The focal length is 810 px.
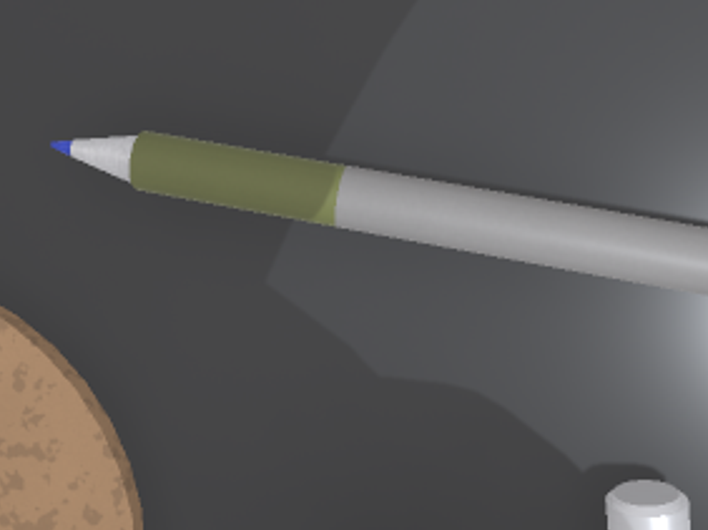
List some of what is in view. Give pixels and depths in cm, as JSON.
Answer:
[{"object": "pen", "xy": [495, 224], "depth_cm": 12.1}]

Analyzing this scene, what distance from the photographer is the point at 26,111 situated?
141 millimetres

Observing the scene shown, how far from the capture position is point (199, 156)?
0.418 ft

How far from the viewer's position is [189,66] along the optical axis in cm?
13.5

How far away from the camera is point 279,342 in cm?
13.9

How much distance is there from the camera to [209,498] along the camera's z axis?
0.146 meters
